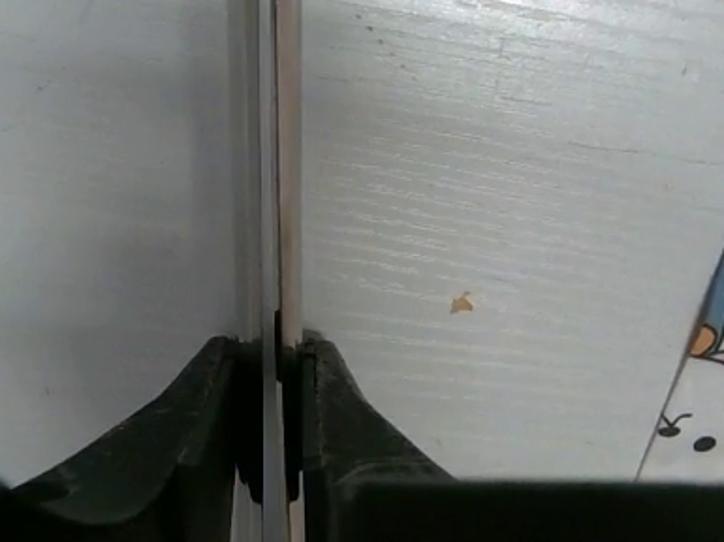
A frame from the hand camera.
Query: Pixel (147, 448) or pixel (76, 277): which one is nearer the camera?
Result: pixel (147, 448)
Query: Determine whether pixel (298, 349) is positioned at a distance of less than 0.36 m from the camera. Answer yes or no.
Result: Yes.
Query: Estimate depth: pixel (117, 145). I need it in meters.
Result: 0.133
Query: In three-dimensional space, how far apart are pixel (76, 277) and pixel (422, 398)? I need it in meters.
Result: 0.075
Query: What is the depth value of pixel (422, 398)? I need it in meters.
Result: 0.156
Query: How far apart are pixel (117, 145) and pixel (298, 349) in real space, point to point? I need it in meters.
Result: 0.052
